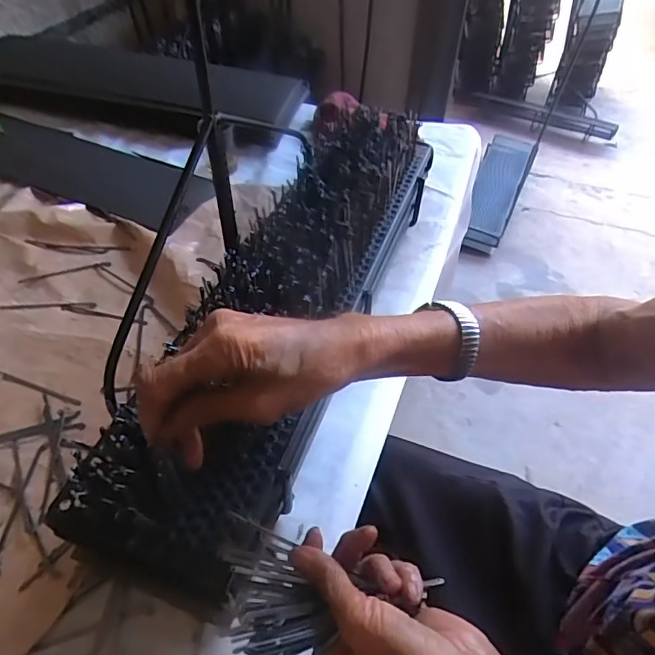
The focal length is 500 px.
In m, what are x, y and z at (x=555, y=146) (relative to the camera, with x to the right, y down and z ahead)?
(0.912, -0.724, 2.015)

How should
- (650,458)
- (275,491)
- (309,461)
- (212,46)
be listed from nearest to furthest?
(275,491) → (309,461) → (650,458) → (212,46)

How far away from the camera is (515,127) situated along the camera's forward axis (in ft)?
6.658

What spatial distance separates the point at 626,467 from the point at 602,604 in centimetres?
78.2

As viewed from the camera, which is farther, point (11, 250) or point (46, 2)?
point (46, 2)

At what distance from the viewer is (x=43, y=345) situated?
1.866 ft

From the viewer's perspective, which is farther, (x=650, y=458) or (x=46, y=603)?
(x=650, y=458)

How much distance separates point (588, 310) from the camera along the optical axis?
385mm

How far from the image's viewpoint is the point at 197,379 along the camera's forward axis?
27.7 cm

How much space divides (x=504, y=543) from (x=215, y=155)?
1.451 ft

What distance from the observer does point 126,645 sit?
0.381m

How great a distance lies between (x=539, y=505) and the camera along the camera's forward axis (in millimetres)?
485

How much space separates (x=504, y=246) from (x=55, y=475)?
4.933ft

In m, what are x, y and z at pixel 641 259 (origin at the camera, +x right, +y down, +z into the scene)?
(1.004, -0.218, 1.612)

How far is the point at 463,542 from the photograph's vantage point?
462 millimetres

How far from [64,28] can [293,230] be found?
1222 millimetres

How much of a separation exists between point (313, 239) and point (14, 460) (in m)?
0.353

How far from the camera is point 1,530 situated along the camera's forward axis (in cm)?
43.4

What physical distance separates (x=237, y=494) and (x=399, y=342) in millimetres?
168

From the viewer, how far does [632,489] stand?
1.033 m

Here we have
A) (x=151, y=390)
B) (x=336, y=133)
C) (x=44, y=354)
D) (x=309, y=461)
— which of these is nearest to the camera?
(x=151, y=390)

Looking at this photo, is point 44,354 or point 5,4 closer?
point 44,354

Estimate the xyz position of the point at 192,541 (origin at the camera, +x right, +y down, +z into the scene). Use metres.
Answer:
(-0.094, 0.149, 0.352)
